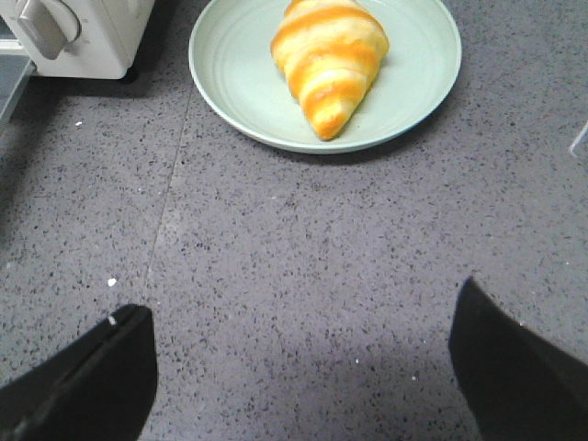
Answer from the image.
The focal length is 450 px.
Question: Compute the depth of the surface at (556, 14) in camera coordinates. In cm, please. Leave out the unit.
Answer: 37.7

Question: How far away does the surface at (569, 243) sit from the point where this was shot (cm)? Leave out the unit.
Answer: 27.8

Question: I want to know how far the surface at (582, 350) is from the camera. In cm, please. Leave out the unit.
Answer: 24.7

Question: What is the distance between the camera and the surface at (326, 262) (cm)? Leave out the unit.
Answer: 27.8

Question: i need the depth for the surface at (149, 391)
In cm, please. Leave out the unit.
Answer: 11.2

